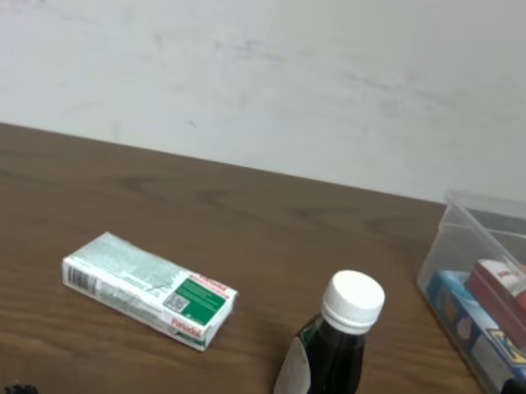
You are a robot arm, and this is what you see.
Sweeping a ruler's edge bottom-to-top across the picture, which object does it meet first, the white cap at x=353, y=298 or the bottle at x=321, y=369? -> The bottle.
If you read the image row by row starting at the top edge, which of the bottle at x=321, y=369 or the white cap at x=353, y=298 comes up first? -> The white cap.
